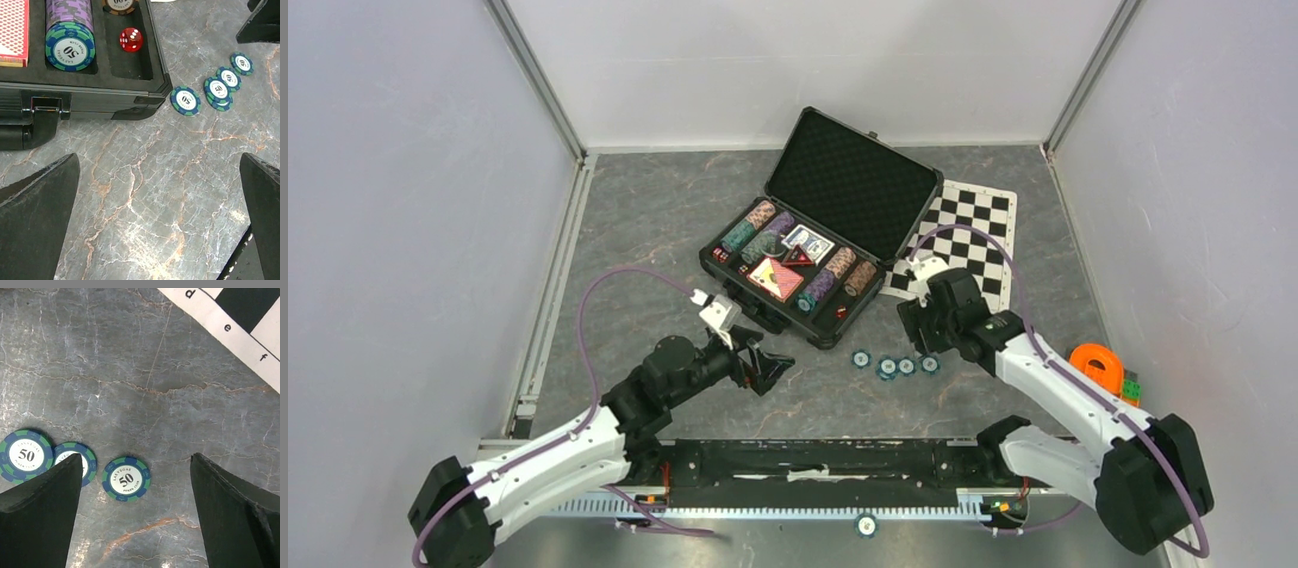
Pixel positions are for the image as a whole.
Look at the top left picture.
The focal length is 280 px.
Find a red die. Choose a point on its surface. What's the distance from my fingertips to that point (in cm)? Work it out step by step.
Where the fingertips would meet: at (159, 161), depth ≈ 14.9 cm
Red die: at (130, 39), depth ≈ 27.5 cm
Ahead = object depth - fingertip depth = 27.5 - 14.9 = 12.6 cm
Right of the fingertips ≈ -3.0 cm
Down from the fingertips ≈ -10.4 cm
Straight-line distance = sqrt(ahead^2 + right^2 + down^2) = sqrt(12.6^2 + (-3.0)^2 + (-10.4)^2) = 16.6 cm
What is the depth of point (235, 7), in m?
0.472
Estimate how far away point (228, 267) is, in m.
0.273
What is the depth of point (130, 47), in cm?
28.2
